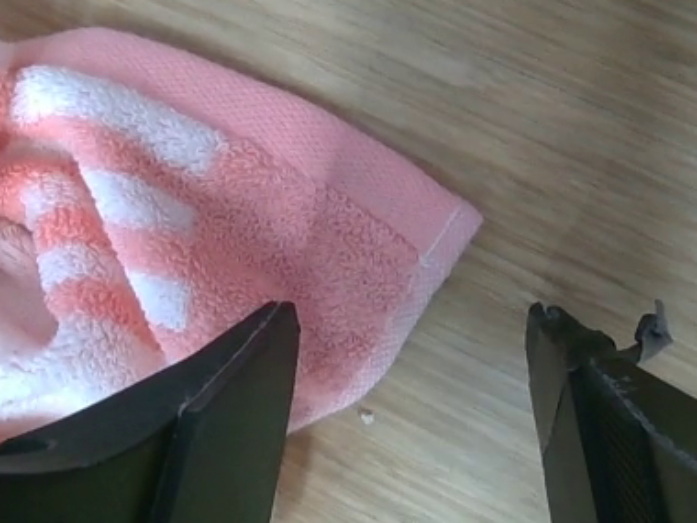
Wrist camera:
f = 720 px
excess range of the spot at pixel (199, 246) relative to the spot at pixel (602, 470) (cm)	5.7
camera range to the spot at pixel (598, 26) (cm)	12.5
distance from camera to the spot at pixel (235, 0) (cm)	15.0
